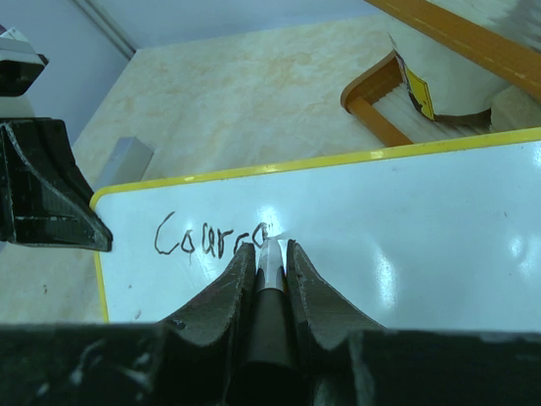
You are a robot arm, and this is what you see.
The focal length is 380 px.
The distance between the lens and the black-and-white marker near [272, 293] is 10.7 centimeters.
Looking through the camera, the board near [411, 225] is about 19.4 centimeters away.
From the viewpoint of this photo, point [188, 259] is 27.4 centimeters away.
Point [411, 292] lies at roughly 19.8 centimeters from the camera.
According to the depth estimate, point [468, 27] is 24.6 centimeters from the camera.
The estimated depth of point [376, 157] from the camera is 19.8 centimeters.
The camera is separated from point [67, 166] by 33.1 centimeters.
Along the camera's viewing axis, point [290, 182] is 22.7 centimeters out.
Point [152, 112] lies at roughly 69.1 centimeters from the camera.
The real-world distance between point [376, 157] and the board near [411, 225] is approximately 4.0 centimeters.
